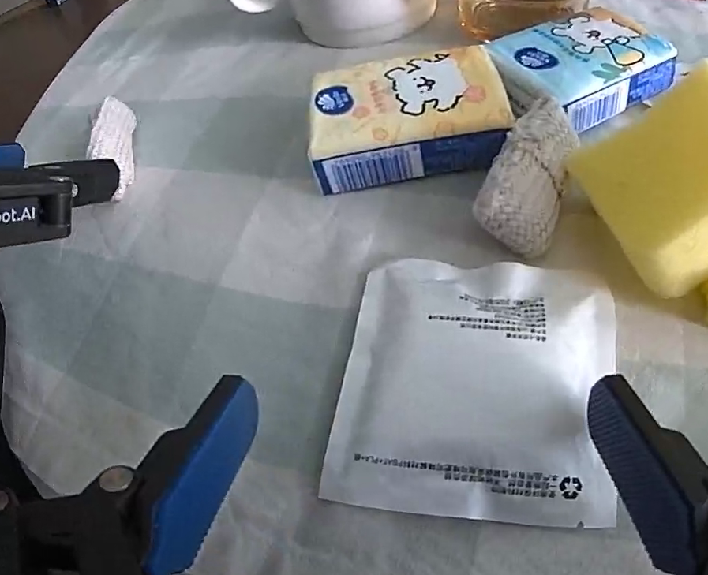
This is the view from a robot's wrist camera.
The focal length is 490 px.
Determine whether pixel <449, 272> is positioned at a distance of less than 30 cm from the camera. yep
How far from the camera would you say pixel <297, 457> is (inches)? Approximately 5.1 in.
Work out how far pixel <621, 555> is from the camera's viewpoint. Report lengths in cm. Its depth is about 9.5 cm.
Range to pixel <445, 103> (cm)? Around 15.8 cm.
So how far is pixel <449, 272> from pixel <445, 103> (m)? About 0.060 m, straight-line.
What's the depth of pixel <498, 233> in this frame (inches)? That's 5.7 in.
